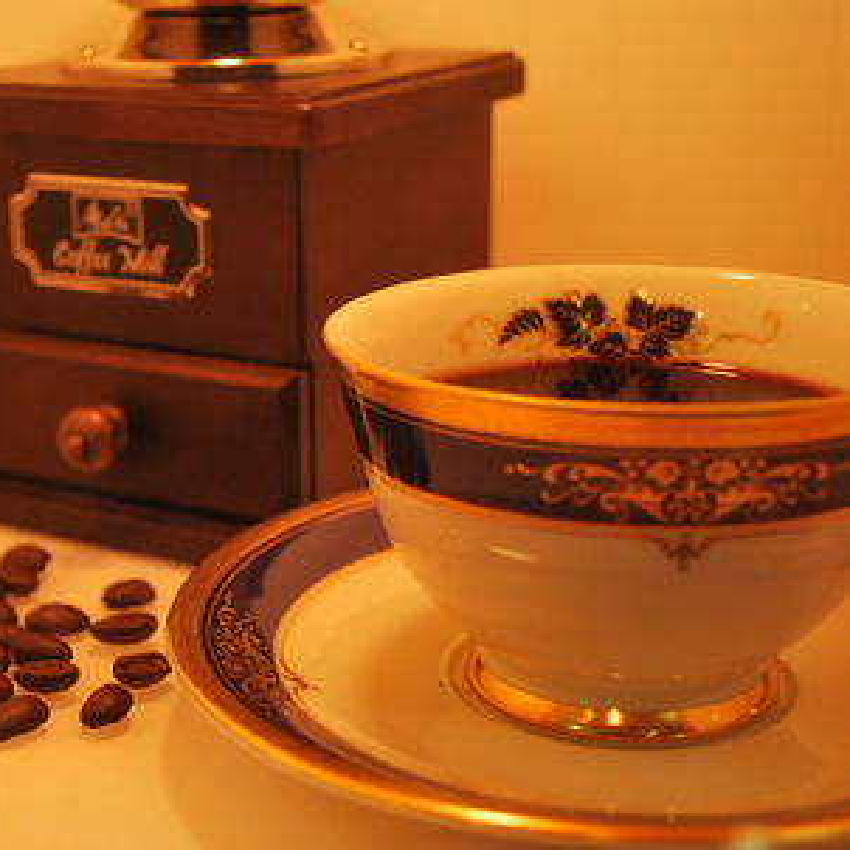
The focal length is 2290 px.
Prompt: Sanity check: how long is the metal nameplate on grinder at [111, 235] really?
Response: about 0.041 m

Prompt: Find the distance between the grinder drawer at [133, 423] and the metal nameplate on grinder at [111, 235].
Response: about 0.040 m

